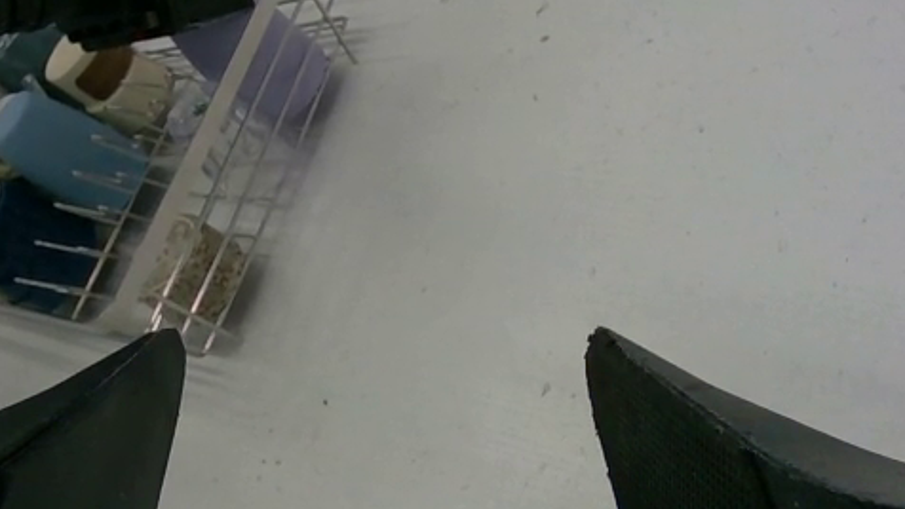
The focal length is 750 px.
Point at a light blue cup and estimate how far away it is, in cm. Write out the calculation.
Location: (88, 166)
Edges: (43, 190), (83, 115)
Span in the image = √((83 − 43)² + (190 − 115)²) = 85 px
Actual span ≈ 6.7 cm
Distance from the camera = focal length × actual span / span in the image = 750 × 6.7 / 85 = 59.1 cm
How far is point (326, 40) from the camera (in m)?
0.62
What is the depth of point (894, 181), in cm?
32.1
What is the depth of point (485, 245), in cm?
42.9
